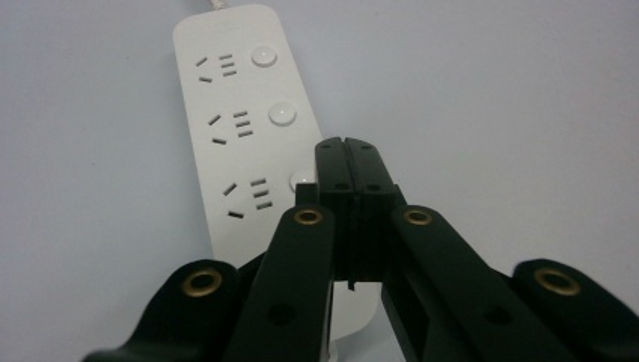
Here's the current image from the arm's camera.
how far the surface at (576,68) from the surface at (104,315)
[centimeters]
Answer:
34.5
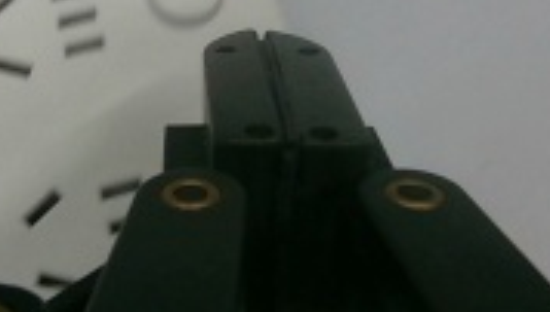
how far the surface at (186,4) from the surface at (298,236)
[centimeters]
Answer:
6.3
